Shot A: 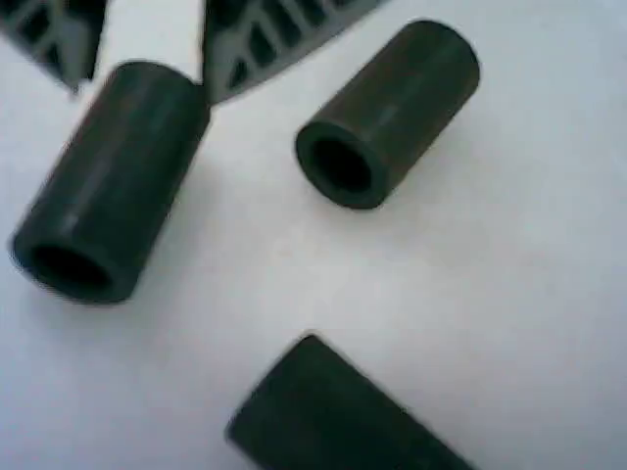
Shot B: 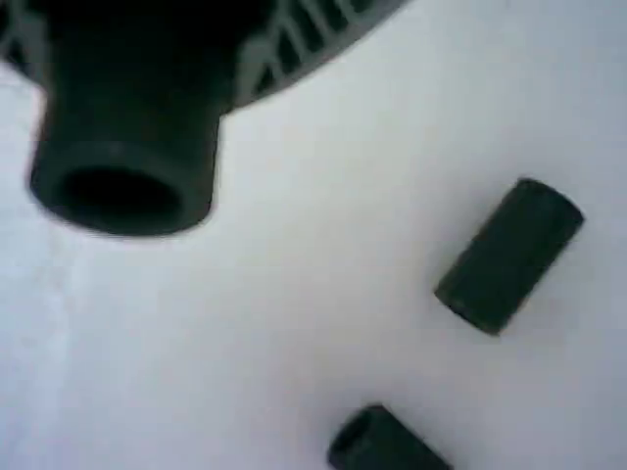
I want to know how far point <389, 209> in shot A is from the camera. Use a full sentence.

The camera is separated from point <389, 209> in shot A by 6.9 inches.

